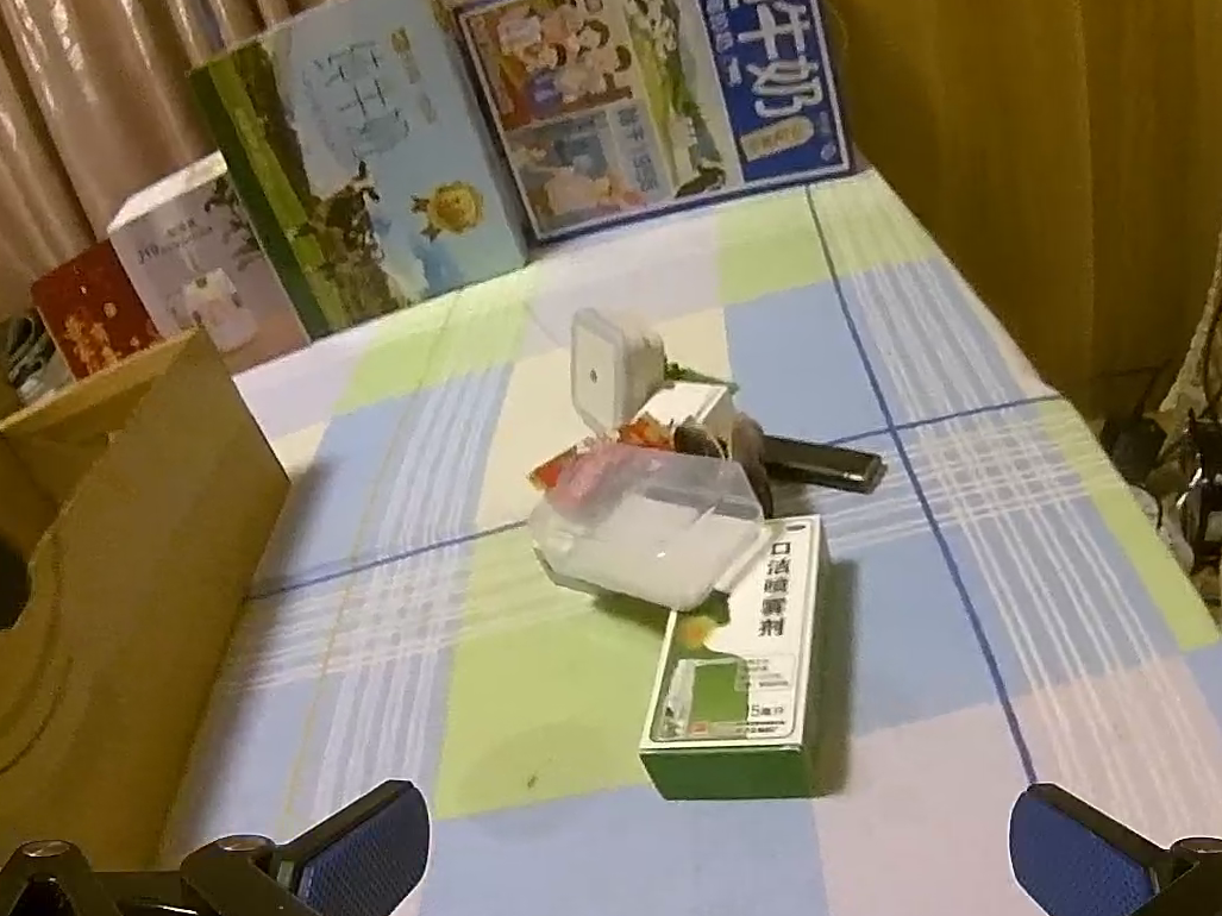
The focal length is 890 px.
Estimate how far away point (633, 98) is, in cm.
64.5
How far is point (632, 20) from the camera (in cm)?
59.8
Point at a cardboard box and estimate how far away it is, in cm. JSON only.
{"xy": [725, 728], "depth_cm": 29.9}
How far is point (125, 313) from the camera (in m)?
0.660
